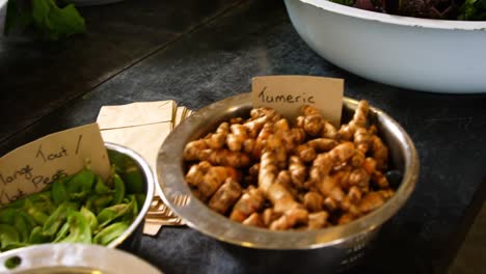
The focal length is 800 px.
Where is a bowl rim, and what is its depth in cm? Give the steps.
Location: (264, 235)
Endpoints: (158, 181), (403, 203)
Apparent size = sqrt((403 - 158)^2 + (203 - 181)^2) = 246 px
Physical size: about 21.7 cm
Distance from the camera = focal length * physical size / apparent size = 800 * 21.7 / 246 = 70.6 cm
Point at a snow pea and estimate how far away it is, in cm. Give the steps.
Location: (110, 233)
Endpoints: (93, 242), (127, 223)
Apparent size = sqrt((127 - 93)^2 + (242 - 223)^2) = 39 px
Physical size: about 3.7 cm
Distance from the camera = focal length * physical size / apparent size = 800 * 3.7 / 39 = 75.9 cm
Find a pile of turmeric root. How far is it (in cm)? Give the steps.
Location: (290, 169)
Endpoints: (188, 169), (385, 169)
Apparent size = 385 - 188 = 197 px
Physical size: about 19.0 cm
Distance from the camera = focal length * physical size / apparent size = 800 * 19.0 / 197 = 77.2 cm
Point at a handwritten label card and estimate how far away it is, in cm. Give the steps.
Location: (299, 94)
Endpoints: (251, 89), (342, 99)
Apparent size = sqrt((342 - 251)^2 + (99 - 89)^2) = 92 px
Physical size: about 9.6 cm
Distance from the camera = focal length * physical size / apparent size = 800 * 9.6 / 92 = 83.5 cm
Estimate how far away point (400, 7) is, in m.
0.95
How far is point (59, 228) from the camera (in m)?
0.78
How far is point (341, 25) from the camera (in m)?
0.96
